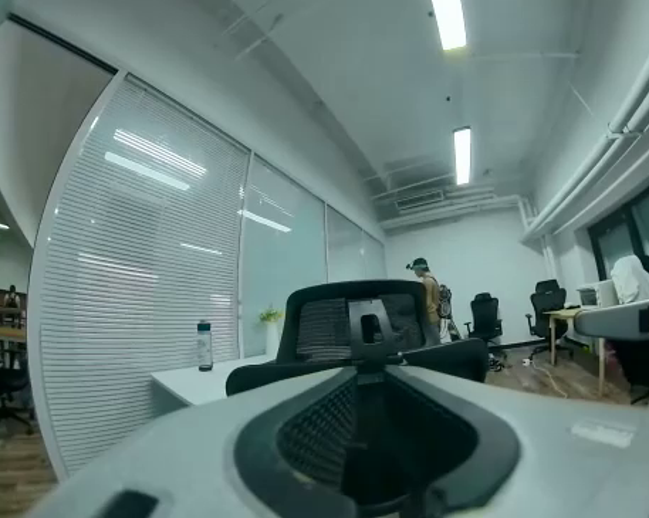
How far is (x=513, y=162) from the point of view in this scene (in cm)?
262.8

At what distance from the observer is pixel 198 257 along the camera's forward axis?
124.4cm

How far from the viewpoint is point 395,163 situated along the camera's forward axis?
316.7 cm

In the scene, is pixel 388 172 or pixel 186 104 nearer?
pixel 186 104

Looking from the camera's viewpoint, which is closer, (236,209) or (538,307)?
(236,209)

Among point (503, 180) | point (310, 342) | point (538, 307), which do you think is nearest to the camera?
point (310, 342)

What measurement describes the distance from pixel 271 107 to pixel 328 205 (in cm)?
125.6

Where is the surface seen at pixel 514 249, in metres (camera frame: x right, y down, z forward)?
(3.347, -0.206, 2.904)

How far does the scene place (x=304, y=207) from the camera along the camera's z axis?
220.2 centimetres

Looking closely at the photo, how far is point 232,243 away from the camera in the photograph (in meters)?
1.46

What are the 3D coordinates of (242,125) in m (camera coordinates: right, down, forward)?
(-0.713, -1.101, 1.617)

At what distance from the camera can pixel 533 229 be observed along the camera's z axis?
2300mm

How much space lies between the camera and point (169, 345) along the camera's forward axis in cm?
100.6

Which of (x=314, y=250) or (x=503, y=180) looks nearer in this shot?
(x=314, y=250)

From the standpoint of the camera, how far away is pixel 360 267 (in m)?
3.07

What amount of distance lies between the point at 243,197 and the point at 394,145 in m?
2.32

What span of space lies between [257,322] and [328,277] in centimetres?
104.9

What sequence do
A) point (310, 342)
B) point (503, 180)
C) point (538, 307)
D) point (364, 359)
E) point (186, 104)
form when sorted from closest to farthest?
point (364, 359)
point (310, 342)
point (186, 104)
point (538, 307)
point (503, 180)

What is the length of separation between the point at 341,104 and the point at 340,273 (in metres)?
2.01

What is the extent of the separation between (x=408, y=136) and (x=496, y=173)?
79.19 inches

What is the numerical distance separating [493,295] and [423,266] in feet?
5.88

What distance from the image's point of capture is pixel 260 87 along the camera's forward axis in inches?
71.48

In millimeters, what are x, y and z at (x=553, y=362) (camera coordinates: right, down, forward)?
(2907, 1370, 1648)
